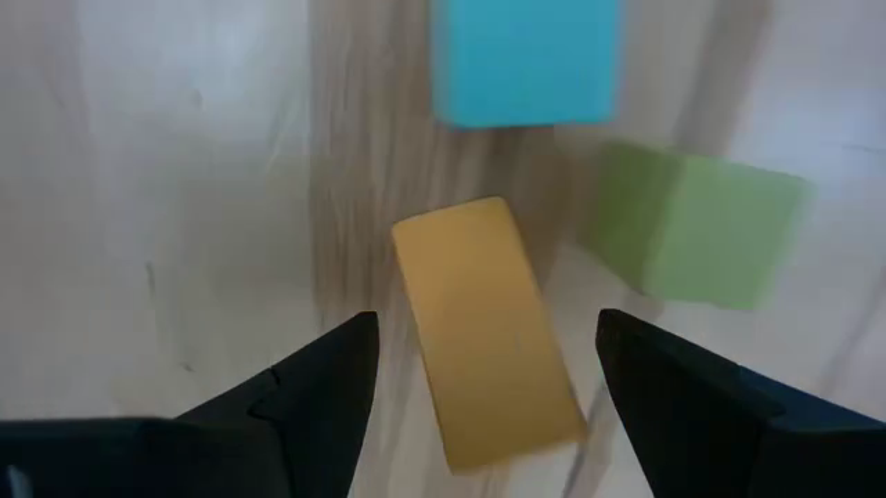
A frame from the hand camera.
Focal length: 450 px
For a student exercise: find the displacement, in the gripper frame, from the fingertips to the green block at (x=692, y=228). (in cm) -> 3.9 centimetres right, 2.9 centimetres up, 1.0 centimetres back
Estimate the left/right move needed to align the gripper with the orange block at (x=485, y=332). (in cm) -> 0.2 centimetres left
